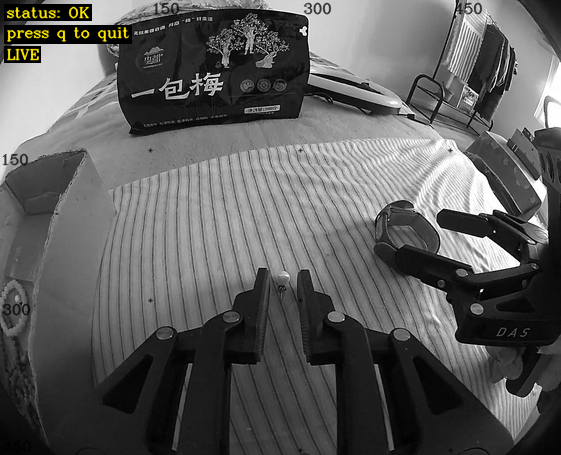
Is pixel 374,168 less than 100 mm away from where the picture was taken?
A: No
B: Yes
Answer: A
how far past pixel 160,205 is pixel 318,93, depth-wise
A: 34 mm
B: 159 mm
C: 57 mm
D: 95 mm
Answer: B
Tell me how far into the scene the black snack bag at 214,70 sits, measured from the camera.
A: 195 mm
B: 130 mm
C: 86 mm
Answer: A
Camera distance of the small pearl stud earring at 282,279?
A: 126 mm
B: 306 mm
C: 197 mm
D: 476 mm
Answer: A
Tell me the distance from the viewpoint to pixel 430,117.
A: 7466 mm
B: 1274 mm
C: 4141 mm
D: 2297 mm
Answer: B
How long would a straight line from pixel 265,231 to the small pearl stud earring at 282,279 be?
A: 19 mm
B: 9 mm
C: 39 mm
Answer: C
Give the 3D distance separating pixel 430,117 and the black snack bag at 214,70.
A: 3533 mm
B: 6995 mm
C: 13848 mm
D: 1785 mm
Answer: D
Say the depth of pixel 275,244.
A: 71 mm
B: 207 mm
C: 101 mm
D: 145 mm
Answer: D
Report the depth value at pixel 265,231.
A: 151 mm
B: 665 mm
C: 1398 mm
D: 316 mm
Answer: A
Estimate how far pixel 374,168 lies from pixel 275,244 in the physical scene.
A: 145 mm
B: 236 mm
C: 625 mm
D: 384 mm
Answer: A
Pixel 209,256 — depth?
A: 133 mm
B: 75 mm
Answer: A
